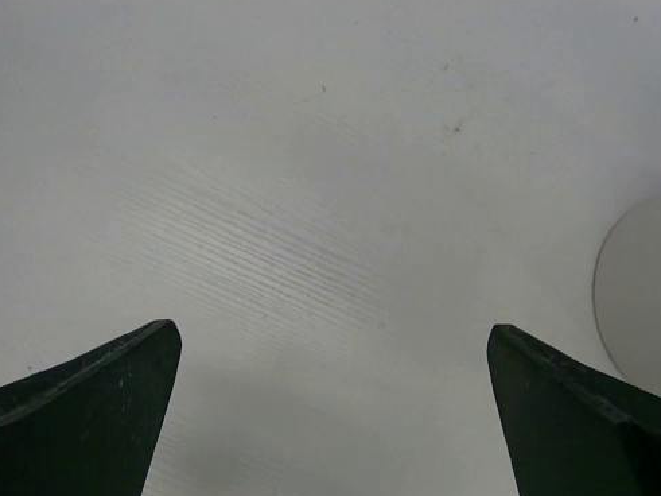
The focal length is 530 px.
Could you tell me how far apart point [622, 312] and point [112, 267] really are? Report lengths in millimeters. Straight line: 318 millimeters.
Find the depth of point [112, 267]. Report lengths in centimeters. Somewhere near 30.8 centimeters.
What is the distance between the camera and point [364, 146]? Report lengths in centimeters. The depth is 34.6 centimeters.
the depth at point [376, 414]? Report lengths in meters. Somewhere near 0.321 meters.
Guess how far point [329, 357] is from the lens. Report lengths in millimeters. Estimated at 322 millimeters.
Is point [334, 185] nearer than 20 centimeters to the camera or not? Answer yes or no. no
